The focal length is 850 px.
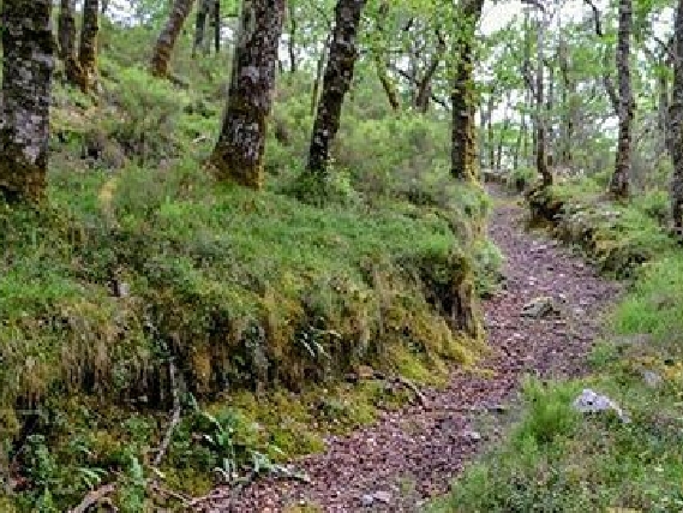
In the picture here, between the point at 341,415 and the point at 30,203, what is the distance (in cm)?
304

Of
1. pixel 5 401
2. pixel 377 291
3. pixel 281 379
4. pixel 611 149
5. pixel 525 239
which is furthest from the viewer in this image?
pixel 611 149

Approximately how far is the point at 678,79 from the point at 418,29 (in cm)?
983

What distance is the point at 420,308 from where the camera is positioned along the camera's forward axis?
30.4 ft

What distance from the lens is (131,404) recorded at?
5782 millimetres

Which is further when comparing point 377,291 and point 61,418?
point 377,291

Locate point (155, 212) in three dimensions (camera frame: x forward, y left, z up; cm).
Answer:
(746, 165, 39)

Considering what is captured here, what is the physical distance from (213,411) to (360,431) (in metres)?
1.46

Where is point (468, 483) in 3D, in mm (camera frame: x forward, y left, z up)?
(5608, -842, -1501)

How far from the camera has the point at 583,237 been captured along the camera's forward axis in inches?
693

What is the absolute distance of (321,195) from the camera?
33.0 ft

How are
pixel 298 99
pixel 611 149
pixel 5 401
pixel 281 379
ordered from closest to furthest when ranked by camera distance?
1. pixel 5 401
2. pixel 281 379
3. pixel 298 99
4. pixel 611 149

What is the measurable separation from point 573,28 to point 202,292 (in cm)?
2492

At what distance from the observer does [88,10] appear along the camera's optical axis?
1176cm

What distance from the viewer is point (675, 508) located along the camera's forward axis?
16.3 ft

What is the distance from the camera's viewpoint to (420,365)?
8.70 m

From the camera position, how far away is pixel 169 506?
17.3ft

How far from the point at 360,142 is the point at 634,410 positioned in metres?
7.00

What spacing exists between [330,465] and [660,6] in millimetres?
19190

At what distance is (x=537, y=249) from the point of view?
61.9 ft

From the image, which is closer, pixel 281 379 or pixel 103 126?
pixel 281 379

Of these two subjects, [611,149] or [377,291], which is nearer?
[377,291]

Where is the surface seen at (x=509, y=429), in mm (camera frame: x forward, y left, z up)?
(6894, -1366, -1405)
